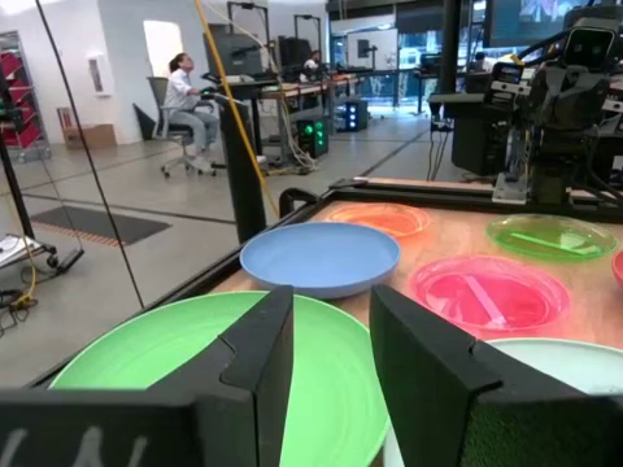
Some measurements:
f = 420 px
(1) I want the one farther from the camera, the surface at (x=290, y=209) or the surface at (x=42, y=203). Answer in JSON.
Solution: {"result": "surface at (x=42, y=203)"}
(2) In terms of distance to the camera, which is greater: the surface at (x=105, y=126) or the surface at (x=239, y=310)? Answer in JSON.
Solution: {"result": "surface at (x=105, y=126)"}
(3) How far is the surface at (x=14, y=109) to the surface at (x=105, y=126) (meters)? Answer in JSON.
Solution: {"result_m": 3.7}
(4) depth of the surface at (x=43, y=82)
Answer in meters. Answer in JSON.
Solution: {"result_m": 5.5}
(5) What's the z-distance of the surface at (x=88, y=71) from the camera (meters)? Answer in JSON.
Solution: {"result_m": 5.8}
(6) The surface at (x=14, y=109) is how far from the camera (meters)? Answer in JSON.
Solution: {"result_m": 2.5}
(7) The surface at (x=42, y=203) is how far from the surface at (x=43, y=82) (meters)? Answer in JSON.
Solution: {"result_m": 2.1}
